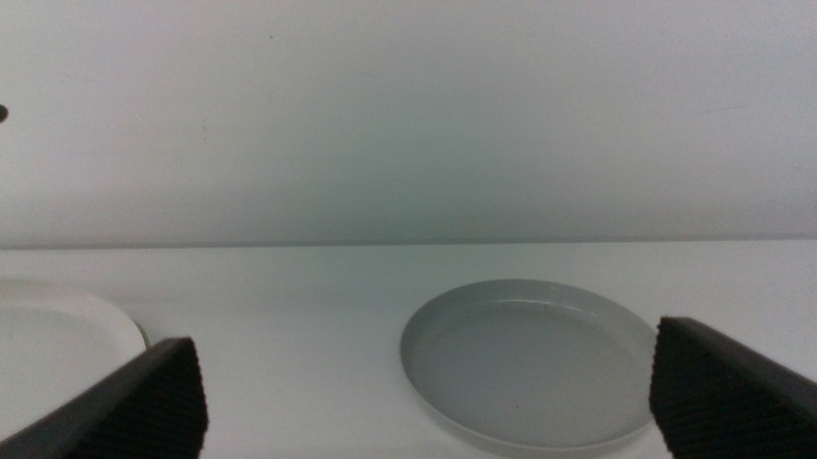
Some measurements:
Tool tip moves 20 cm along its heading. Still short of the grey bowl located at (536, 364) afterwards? yes
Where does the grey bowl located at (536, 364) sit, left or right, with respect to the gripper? right
